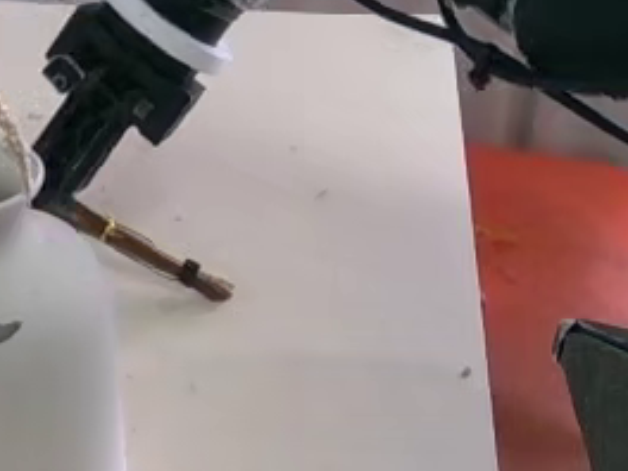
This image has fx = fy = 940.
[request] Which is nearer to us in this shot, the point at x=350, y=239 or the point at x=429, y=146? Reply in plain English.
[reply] The point at x=350, y=239 is closer.
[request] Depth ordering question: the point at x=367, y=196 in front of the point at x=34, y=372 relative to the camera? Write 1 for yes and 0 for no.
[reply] 0
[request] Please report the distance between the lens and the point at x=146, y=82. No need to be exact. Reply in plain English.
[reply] I'd say 42 cm.
